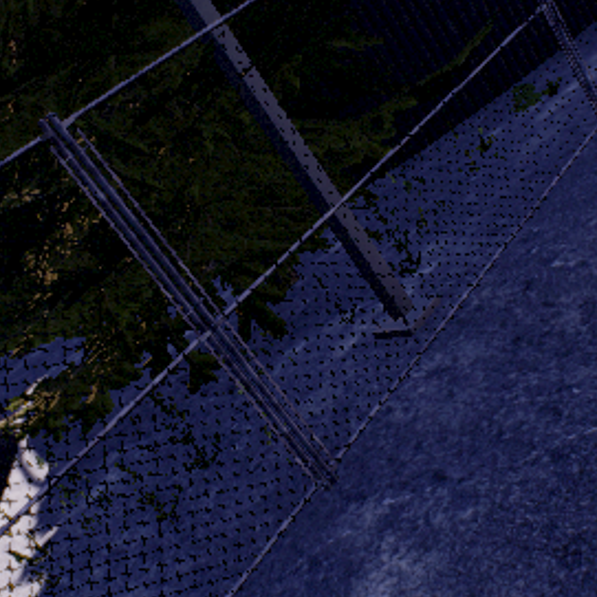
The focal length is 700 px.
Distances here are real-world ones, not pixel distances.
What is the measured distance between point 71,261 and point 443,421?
5305 mm

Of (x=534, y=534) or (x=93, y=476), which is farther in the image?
(x=93, y=476)

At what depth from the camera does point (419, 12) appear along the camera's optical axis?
36.7 ft

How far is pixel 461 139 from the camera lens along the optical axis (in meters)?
10.9

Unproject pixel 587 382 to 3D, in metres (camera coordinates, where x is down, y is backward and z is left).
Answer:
(0.55, -4.67, -1.91)

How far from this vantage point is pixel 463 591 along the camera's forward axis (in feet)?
12.3

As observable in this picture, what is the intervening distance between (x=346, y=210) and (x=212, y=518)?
9.43ft

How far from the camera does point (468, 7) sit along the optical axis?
37.0ft

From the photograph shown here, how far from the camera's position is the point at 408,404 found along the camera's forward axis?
5444mm

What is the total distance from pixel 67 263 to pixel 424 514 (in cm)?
581

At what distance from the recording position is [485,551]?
12.7 ft

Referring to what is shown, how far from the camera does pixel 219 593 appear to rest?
4884 mm

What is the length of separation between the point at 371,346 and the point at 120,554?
2934 millimetres

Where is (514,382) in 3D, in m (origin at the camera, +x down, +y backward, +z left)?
(0.59, -5.02, -1.53)

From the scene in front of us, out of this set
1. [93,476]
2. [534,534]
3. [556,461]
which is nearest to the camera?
[534,534]

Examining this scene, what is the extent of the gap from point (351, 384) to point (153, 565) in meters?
2.24

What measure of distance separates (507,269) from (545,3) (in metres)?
3.02

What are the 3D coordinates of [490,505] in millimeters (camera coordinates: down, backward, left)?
(1195, -4095, -1109)

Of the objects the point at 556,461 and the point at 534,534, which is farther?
the point at 556,461

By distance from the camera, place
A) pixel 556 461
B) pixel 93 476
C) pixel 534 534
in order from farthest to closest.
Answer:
pixel 93 476 → pixel 556 461 → pixel 534 534

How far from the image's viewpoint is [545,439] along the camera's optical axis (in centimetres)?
437

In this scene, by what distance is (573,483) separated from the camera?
157 inches
